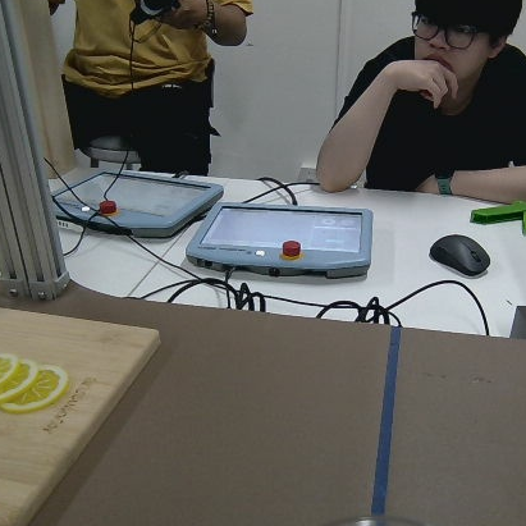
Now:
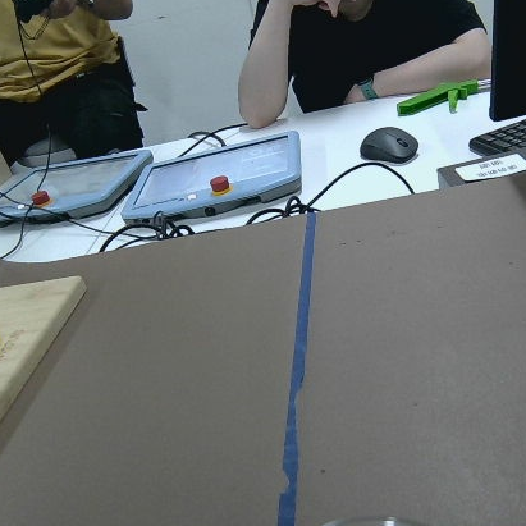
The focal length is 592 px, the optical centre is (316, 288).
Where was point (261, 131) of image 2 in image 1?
[332, 196]
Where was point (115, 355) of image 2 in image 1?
[185, 435]
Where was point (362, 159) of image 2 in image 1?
[432, 260]
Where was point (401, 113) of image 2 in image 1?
[474, 219]
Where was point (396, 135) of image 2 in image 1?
[470, 246]
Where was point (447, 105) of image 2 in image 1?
[520, 225]
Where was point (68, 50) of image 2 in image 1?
[162, 59]
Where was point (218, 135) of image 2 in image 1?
[290, 188]
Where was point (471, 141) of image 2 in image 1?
out of view
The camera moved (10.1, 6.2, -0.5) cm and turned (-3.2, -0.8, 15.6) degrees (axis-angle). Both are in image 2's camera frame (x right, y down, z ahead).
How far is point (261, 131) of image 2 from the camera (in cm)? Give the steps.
In image 1: (332, 196)
Lens distortion: small
Corrected for the turn = (332, 196) rotated by (3.2, 0.8, -15.6) degrees = (310, 160)
Shift in x = 310 - 261 = 49 px
Pixels from centre = 310 - 316 = -6 px
Depth = (focal length · move right - pixels from centre · move ahead) / shift = (592 · 10.1 - (-6) · (-0.5)) / 49 = (5979.2 - 3) / 49 = 5976.2 / 49 = 122.0 cm
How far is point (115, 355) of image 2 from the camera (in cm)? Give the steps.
In image 1: (185, 435)
Lens distortion: small
Corrected for the turn = (185, 435) rotated by (3.2, 0.8, -15.6) degrees = (234, 428)
Shift in x = 234 - 115 = 119 px
Pixels from centre = 234 - 316 = -82 px
Depth = (focal length · move right - pixels from centre · move ahead) / shift = (592 · 10.1 - (-82) · (-0.5)) / 119 = (5979.2 - 41) / 119 = 5938.2 / 119 = 49.9 cm
